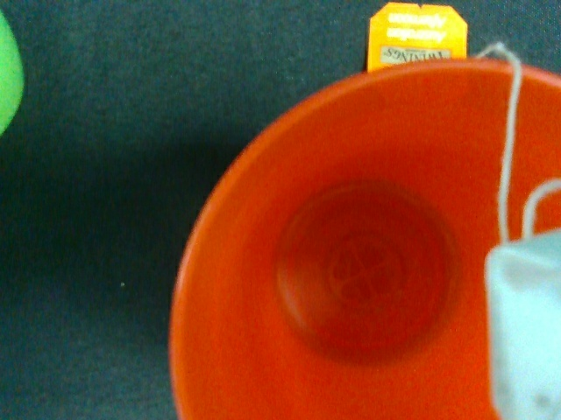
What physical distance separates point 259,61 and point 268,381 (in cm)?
9.1

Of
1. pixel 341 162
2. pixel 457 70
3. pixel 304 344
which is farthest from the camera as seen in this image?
pixel 304 344

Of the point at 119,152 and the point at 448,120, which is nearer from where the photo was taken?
the point at 448,120

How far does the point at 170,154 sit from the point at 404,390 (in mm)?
93

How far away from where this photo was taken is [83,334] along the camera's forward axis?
0.158 meters

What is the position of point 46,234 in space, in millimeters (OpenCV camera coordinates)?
(-69, 7, 158)

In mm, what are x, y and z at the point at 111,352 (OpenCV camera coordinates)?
(-50, 42, 158)

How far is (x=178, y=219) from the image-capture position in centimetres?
15.7

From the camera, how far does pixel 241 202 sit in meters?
0.085

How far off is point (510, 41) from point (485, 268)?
0.219ft

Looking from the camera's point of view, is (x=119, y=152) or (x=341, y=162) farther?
(x=119, y=152)

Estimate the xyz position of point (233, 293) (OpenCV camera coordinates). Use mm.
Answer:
(-9, 16, 105)

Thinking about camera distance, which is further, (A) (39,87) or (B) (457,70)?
(A) (39,87)

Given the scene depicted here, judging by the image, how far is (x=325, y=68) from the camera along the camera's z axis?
15.7cm

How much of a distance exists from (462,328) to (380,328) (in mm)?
22

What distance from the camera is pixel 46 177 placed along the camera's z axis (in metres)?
0.158

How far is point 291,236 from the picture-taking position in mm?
153

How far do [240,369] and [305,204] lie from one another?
6.1 cm

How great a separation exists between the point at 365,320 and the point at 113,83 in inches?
3.98

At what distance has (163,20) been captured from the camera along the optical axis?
0.157 metres

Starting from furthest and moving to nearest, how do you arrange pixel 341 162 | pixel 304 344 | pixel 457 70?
pixel 304 344, pixel 341 162, pixel 457 70

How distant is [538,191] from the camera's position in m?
0.097

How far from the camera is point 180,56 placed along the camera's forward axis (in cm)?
15.7
